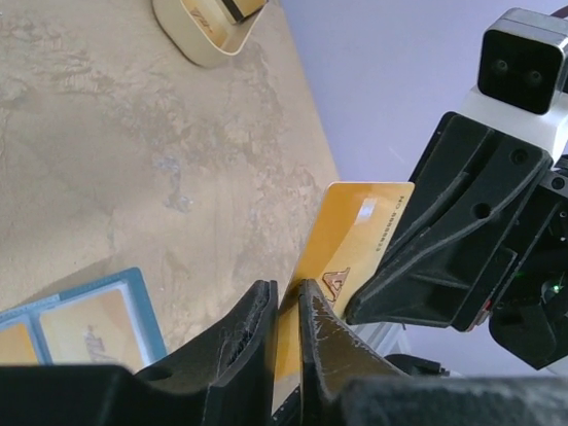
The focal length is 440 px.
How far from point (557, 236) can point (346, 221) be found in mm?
198

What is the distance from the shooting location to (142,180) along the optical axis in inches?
15.96

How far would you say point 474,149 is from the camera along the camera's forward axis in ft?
0.712

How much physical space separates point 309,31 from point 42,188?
521mm

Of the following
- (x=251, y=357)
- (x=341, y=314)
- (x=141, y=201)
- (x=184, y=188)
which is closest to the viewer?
(x=251, y=357)

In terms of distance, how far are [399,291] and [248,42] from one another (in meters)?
0.492

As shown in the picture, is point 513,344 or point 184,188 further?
point 184,188

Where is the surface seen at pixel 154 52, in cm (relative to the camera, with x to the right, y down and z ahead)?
(-13.0, -16.2, 45.5)

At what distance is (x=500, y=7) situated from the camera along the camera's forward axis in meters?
0.567

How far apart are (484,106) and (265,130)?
1.246 ft

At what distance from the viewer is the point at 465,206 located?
0.203 meters

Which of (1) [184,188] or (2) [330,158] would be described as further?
(2) [330,158]

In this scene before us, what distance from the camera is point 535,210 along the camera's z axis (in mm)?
214

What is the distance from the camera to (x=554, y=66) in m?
0.202

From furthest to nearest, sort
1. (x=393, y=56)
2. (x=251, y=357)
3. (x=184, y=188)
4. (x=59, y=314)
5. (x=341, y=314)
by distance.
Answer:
(x=393, y=56) → (x=184, y=188) → (x=59, y=314) → (x=341, y=314) → (x=251, y=357)

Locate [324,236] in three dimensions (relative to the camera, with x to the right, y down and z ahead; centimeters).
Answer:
(1.3, 0.7, 14.0)

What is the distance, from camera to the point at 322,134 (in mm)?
716

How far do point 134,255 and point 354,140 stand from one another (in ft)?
1.464

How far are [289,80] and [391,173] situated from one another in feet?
0.708

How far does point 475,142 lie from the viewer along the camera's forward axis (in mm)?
218

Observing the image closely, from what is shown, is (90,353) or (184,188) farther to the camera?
(184,188)

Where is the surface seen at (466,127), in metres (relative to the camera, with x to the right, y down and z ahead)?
(0.094, -0.044, 0.223)

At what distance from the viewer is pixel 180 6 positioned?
1.468ft
